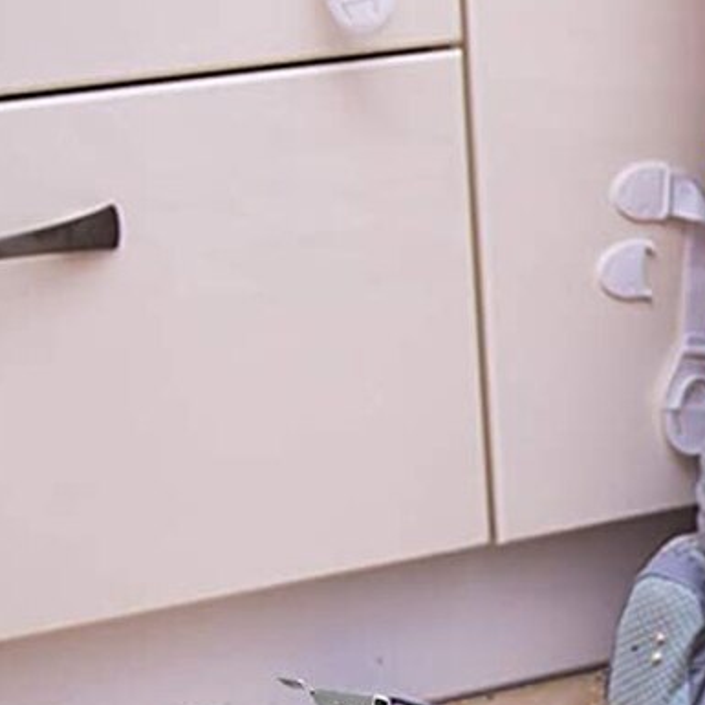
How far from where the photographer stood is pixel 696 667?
1.47 m

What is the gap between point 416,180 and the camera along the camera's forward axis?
1.48 m

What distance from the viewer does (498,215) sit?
150cm

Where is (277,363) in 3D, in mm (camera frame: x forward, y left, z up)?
(1461, 41, -6)

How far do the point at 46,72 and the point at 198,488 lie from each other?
9.6 inches

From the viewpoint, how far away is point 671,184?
1.54m

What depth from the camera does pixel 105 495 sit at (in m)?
1.44

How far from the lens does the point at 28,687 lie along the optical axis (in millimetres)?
1483

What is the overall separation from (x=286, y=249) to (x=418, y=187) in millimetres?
86

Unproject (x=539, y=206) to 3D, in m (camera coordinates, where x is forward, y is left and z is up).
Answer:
(1.52, -0.11, 0.08)

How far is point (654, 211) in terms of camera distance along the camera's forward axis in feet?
5.06

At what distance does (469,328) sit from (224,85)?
21 cm

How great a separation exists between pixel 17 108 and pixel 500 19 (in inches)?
11.1

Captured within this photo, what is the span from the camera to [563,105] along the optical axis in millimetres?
1512

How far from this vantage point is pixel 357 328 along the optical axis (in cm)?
148

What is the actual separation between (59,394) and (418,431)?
21 cm

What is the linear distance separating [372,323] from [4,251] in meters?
0.22

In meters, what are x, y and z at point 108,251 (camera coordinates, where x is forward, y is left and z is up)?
(1.41, 0.13, 0.05)
